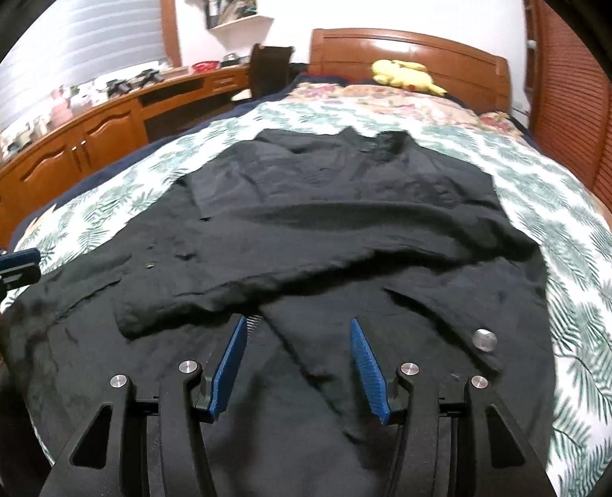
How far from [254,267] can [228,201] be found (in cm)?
14.7

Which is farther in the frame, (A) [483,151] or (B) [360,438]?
(A) [483,151]

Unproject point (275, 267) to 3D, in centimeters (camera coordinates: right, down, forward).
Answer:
(-2.3, 1.4, 18.6)

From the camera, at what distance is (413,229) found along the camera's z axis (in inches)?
8.60

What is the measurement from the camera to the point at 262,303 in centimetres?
17.3

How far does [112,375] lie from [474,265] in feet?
1.098

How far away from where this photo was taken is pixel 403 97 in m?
1.117

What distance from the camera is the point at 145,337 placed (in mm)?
149

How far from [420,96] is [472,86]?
504 mm

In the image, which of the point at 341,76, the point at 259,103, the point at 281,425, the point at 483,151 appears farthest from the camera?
the point at 341,76

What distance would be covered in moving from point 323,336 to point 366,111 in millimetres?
926

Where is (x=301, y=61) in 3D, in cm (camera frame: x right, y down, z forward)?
(-2.0, -147.5, 153.8)

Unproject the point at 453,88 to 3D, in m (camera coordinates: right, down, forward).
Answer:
(0.977, -1.064, 1.162)

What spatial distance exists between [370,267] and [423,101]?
1.319 meters

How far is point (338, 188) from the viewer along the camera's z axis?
12.60 inches

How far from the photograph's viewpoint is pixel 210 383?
0.220 feet

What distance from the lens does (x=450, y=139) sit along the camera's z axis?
556mm

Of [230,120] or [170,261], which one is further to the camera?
[230,120]

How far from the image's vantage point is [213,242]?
213mm

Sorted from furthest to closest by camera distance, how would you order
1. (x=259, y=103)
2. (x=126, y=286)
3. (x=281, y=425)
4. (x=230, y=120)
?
(x=259, y=103) > (x=230, y=120) > (x=126, y=286) > (x=281, y=425)

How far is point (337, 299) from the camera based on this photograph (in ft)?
0.561

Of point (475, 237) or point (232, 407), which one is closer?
point (232, 407)

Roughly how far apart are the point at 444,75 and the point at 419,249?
170.3cm
